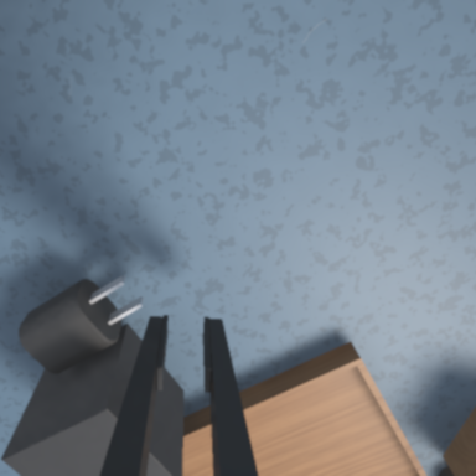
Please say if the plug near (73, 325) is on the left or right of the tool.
left

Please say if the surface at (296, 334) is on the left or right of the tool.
right

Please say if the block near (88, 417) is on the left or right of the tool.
left

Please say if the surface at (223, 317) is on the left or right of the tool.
right

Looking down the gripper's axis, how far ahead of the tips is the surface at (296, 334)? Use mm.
around 25 mm

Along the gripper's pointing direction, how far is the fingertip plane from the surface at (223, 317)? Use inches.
around 1.0 in

